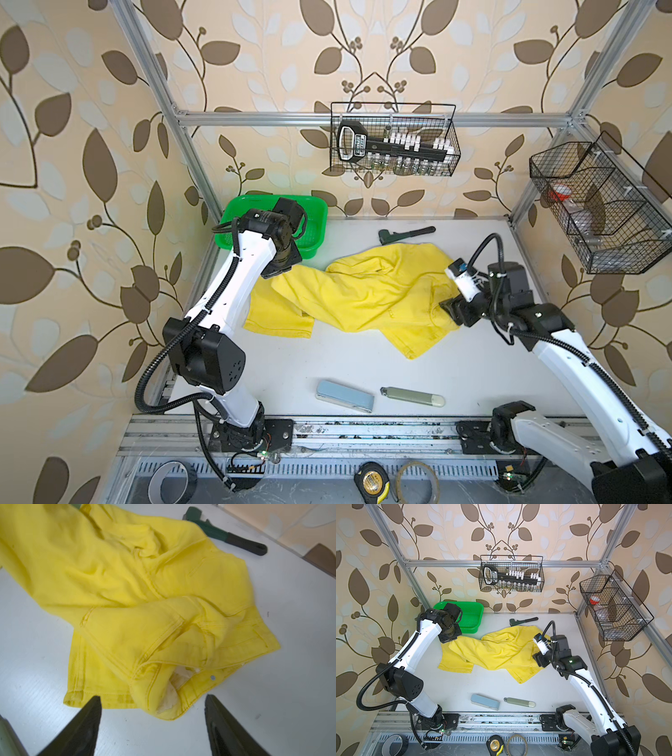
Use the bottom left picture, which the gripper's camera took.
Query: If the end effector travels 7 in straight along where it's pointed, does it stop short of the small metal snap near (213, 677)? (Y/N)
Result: N
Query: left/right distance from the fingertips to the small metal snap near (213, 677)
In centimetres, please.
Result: right: 10.7 cm
